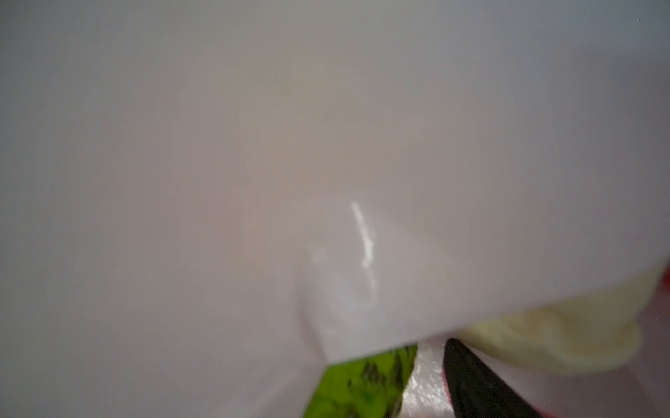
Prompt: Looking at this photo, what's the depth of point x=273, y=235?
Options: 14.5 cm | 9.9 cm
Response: 14.5 cm

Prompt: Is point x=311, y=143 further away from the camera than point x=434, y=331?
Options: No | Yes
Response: Yes

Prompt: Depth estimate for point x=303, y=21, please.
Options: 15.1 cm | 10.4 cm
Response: 15.1 cm

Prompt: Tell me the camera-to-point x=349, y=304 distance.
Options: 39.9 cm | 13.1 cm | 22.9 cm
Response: 13.1 cm

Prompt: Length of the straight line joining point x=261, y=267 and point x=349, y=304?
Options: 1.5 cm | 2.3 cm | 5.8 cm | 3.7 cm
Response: 5.8 cm

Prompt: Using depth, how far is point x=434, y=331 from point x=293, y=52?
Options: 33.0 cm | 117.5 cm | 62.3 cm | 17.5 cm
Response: 17.5 cm

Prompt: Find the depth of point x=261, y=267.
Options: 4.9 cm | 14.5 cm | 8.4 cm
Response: 14.5 cm

